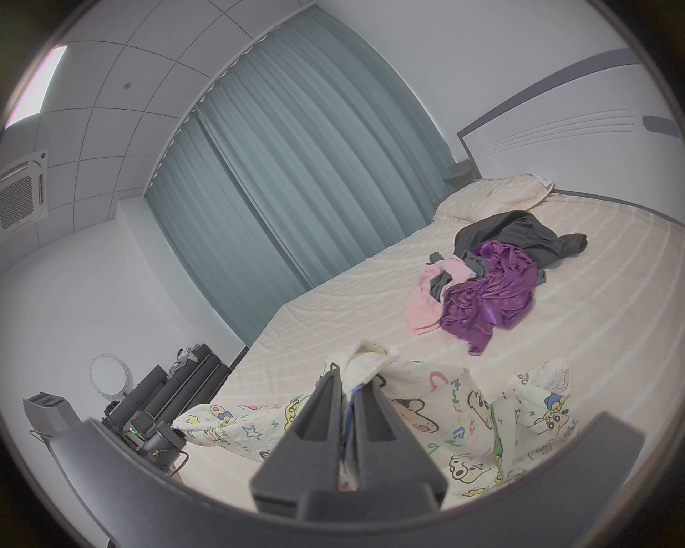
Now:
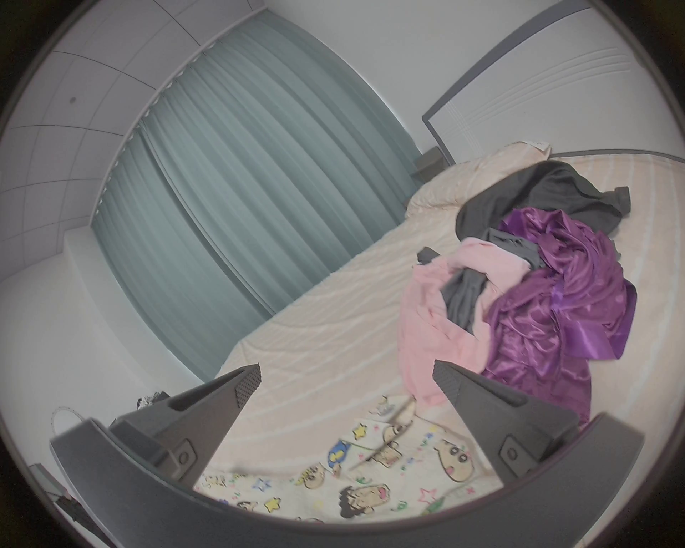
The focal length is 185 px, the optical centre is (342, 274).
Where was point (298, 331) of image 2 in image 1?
[340, 298]
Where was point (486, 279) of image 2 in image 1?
[450, 278]
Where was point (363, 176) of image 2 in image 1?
[401, 177]
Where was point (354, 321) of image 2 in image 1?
[382, 294]
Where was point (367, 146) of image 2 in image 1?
[408, 151]
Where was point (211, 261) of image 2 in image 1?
[264, 237]
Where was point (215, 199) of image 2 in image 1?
[272, 185]
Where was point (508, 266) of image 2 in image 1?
[463, 273]
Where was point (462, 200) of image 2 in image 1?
[471, 219]
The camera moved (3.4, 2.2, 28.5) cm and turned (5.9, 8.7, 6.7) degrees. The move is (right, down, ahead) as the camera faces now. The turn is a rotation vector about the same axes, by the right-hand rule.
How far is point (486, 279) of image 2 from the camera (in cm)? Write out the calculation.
Same point in image 1: (450, 278)
Lens distortion: too large to triangulate
Estimated depth: about 20.6 cm
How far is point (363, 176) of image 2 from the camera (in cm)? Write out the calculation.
Same point in image 1: (401, 177)
Lens distortion: too large to triangulate
Estimated depth: about 126.6 cm
